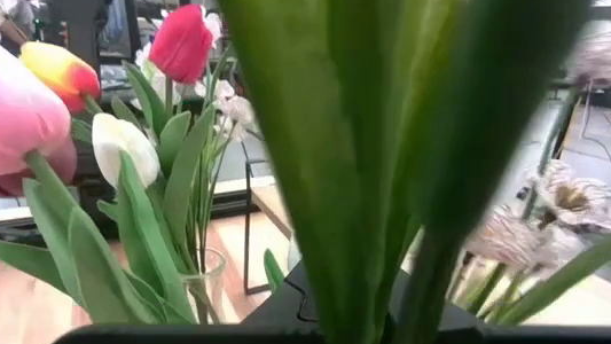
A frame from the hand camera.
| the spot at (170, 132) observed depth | 23.4 centimeters |
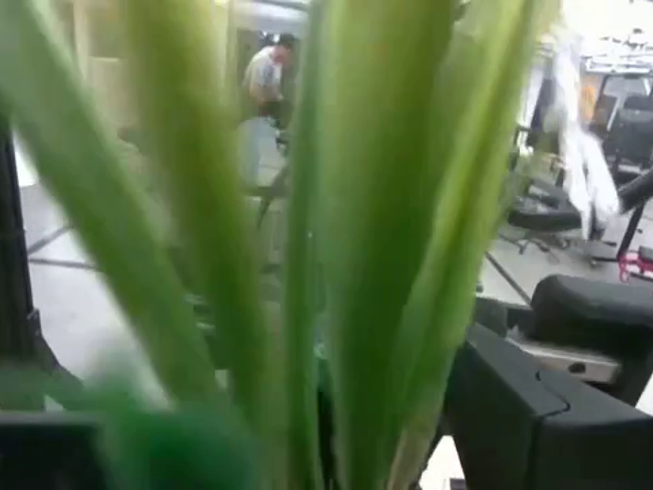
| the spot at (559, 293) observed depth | 15.7 centimeters |
